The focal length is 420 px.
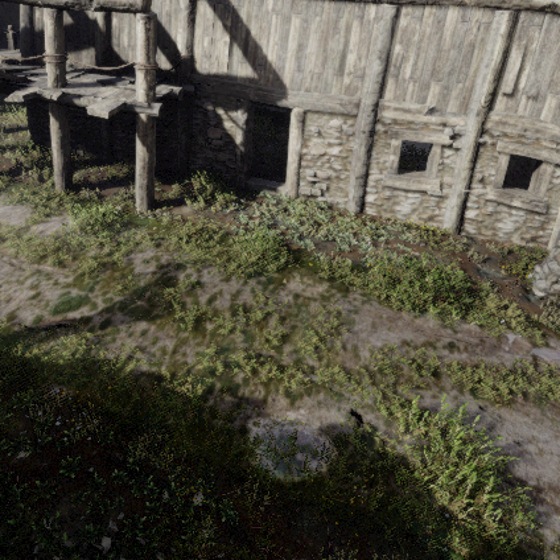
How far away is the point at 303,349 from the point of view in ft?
24.0

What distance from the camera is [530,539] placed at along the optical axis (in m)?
5.69

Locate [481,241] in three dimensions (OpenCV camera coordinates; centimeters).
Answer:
(509, -108, 1123)

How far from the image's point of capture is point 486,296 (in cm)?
938

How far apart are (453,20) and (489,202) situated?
4.39m

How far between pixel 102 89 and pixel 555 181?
10.9 metres

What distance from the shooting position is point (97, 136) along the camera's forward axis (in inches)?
465

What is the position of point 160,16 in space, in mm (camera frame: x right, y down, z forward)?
(-3020, -6671, 9680)

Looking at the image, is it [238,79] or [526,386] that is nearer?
[526,386]

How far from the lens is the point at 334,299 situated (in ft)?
27.7

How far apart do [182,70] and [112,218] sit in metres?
4.33

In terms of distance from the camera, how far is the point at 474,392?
7.29 meters

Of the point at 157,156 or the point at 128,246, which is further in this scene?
the point at 157,156

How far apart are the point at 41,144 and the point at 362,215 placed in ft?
32.8

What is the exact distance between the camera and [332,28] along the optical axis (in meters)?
9.28

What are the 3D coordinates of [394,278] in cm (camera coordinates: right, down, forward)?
(245, -11, 953)

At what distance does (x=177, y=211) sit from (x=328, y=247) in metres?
3.86

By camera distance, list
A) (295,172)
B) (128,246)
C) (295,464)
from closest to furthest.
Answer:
(295,464)
(128,246)
(295,172)

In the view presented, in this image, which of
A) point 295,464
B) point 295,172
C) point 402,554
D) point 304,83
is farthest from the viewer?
point 295,172

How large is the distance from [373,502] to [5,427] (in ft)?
16.0

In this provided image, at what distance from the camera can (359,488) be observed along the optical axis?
590cm

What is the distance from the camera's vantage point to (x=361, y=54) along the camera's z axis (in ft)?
31.0

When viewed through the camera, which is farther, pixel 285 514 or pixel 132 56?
pixel 132 56
